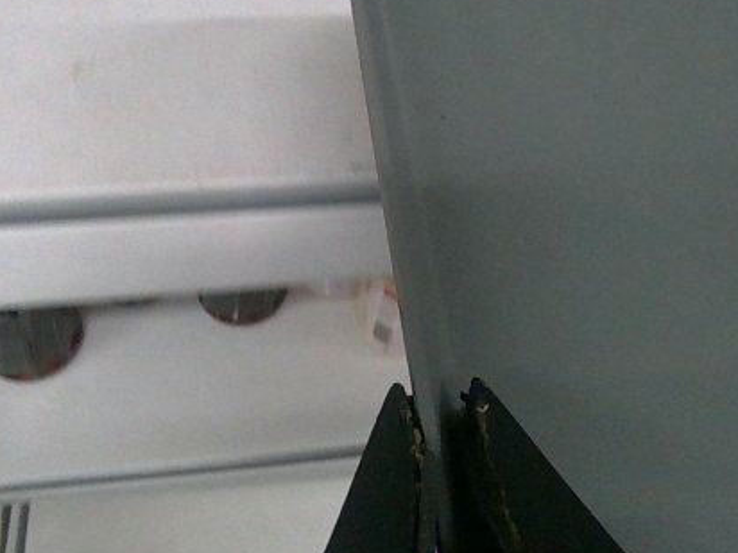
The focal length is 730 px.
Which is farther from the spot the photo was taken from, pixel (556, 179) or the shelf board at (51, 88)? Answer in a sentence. In this photo, of pixel (556, 179) and the shelf board at (51, 88), the more distant one is the shelf board at (51, 88).
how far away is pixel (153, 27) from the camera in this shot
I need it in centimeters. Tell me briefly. The depth of pixel (153, 27) is 24.8 cm.
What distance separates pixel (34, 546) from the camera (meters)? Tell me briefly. The distance from the camera to pixel (34, 546) is 0.676 m.
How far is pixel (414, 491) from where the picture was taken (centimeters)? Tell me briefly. Along the camera's viewing axis, pixel (414, 491) is 7.7 cm out.
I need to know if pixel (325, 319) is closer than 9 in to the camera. no
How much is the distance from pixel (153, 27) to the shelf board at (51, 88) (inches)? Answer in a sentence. The distance separating pixel (153, 27) and the shelf board at (51, 88) is roughly 1.6 in.
